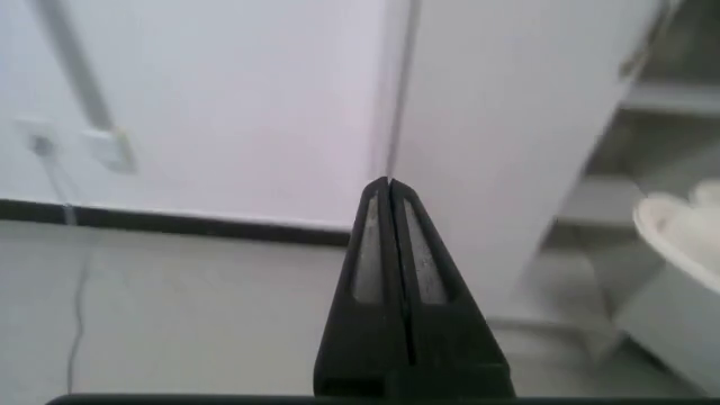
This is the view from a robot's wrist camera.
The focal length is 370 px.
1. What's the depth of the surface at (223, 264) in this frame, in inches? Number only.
38.4
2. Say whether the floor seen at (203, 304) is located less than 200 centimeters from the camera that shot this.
Yep.
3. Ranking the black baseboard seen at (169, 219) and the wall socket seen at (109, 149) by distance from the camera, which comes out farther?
black baseboard
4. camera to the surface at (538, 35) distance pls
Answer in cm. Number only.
41.1
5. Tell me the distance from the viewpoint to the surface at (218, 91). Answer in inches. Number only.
30.6
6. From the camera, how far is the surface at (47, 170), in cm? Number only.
91.0
